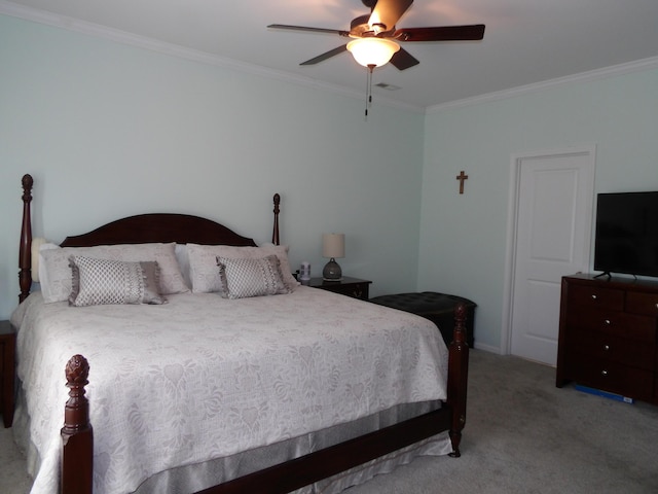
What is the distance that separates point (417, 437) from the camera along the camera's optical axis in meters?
2.47

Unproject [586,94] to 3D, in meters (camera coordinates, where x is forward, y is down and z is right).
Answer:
(4.10, -1.34, 2.27)

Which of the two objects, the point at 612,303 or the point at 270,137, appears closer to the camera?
the point at 612,303

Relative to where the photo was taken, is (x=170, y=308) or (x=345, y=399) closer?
(x=345, y=399)

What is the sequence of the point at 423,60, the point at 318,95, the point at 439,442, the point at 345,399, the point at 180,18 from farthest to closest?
the point at 318,95 > the point at 423,60 > the point at 180,18 > the point at 439,442 > the point at 345,399

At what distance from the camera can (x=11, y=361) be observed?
271 cm

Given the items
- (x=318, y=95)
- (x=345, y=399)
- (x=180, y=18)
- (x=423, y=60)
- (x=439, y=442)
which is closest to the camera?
(x=345, y=399)

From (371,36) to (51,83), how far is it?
7.54 ft

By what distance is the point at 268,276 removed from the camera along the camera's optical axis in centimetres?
339

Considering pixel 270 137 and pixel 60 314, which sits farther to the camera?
pixel 270 137

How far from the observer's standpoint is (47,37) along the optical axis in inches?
127

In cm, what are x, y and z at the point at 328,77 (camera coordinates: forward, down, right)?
(442, -160, 0)

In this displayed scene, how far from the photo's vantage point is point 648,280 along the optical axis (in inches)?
145

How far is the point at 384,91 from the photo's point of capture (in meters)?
4.81

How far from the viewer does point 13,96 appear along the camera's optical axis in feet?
10.3

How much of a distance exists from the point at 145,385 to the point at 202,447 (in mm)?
334

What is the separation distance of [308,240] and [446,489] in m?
2.74

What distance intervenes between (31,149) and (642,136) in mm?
4622

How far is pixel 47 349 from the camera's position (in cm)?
205

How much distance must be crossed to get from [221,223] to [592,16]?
3.09 meters

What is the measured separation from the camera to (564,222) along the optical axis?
4328 millimetres

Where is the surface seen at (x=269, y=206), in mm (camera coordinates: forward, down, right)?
(4359, -380, -553)

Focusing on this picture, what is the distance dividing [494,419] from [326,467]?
5.24 feet
